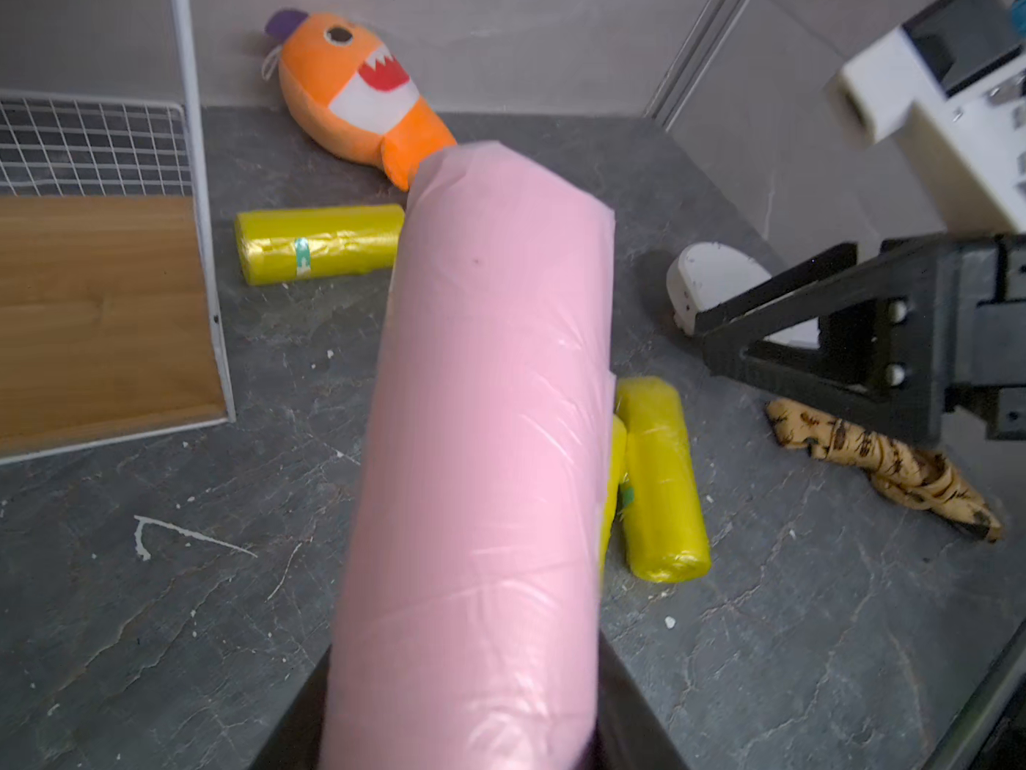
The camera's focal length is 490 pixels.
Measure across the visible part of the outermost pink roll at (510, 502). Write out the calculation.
Real size: about 4.0 cm
Opposite edges: (361, 487), (601, 512)
Apparent size = sqrt((601 - 361)^2 + (512 - 487)^2) = 241 px
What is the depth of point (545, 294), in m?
0.09
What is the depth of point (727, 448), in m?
0.45
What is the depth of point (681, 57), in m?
0.75
